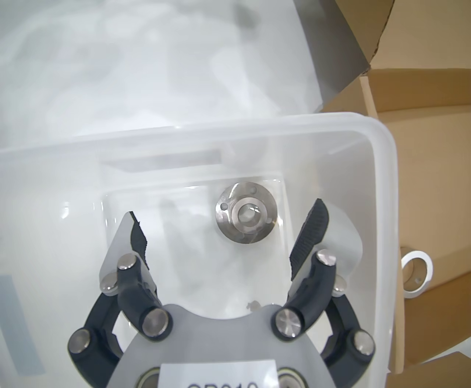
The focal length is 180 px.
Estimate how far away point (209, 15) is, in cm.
16.8
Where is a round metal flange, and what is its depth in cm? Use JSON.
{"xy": [245, 208], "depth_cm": 17.3}
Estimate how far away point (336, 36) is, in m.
0.170
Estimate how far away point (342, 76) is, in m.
0.171
